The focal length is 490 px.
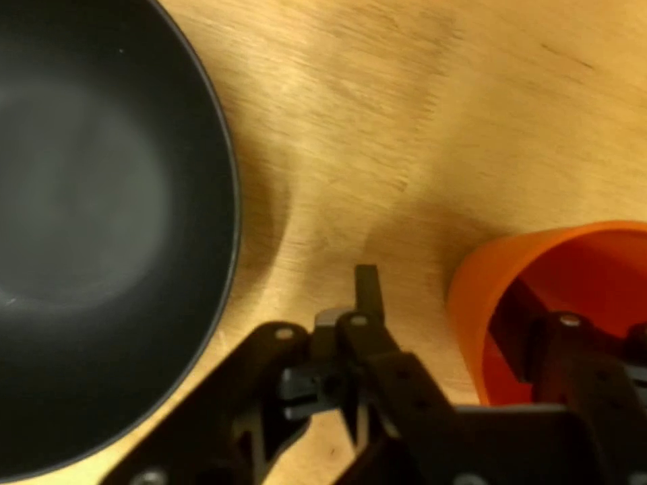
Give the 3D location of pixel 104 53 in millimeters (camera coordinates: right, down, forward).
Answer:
(-84, -73, 195)

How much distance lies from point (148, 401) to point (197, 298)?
0.130 ft

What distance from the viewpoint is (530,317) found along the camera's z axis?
131mm

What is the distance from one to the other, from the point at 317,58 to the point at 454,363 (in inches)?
5.86

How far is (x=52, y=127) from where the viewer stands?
0.214 metres

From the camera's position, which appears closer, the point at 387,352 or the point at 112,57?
the point at 387,352

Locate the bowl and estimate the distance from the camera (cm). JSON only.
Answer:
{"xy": [56, 203], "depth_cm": 21.8}

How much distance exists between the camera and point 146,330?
0.209 metres

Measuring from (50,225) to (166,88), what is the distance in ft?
0.279

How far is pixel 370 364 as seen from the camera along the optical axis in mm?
99

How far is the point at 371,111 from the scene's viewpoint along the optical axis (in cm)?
21.4

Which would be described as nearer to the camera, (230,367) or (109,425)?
(230,367)

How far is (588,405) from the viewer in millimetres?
86

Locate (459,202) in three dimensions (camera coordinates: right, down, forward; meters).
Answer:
(0.060, -0.018, 0.217)

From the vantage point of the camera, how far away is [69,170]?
21.6 cm

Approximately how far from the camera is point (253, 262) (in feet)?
0.727

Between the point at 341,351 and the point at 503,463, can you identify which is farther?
the point at 341,351

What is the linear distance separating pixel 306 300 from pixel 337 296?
14 mm
